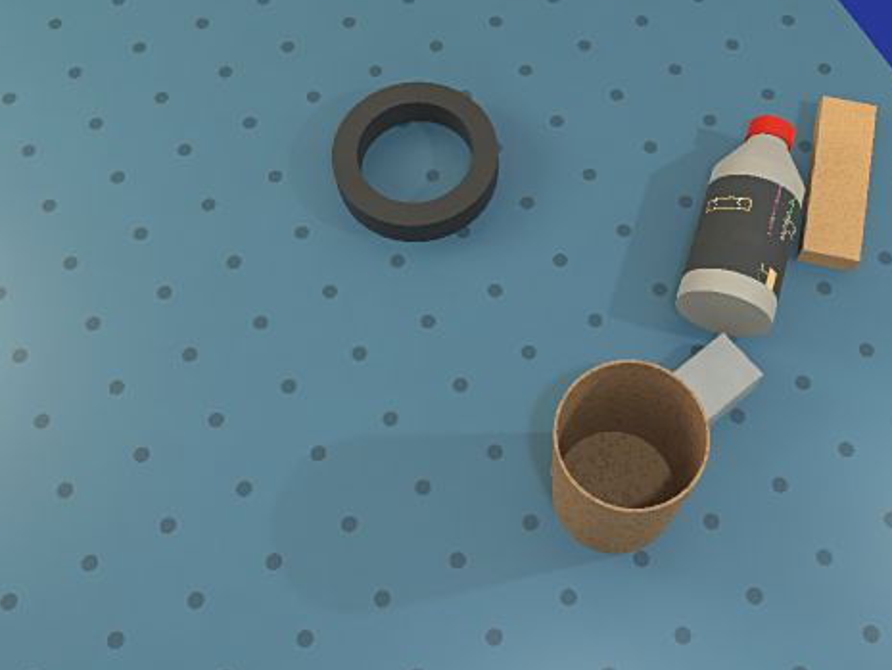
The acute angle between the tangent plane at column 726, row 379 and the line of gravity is 90 deg.
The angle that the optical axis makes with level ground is 68 deg.
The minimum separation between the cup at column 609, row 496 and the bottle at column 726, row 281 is 3.1 in.
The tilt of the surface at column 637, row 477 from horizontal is 0 deg.
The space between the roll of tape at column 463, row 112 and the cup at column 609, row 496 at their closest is 6.2 in.
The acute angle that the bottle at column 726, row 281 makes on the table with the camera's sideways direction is 71 deg.
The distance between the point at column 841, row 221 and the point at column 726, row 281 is 4.4 in.
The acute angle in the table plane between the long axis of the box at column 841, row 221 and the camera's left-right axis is 76 deg.
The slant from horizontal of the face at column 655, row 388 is 89 deg.
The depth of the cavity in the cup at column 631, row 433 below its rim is 4.4 in.
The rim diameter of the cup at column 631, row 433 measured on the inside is 2.9 in.
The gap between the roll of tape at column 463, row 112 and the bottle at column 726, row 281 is 5.3 in.
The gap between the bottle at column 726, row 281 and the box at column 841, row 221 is 0.3 in.
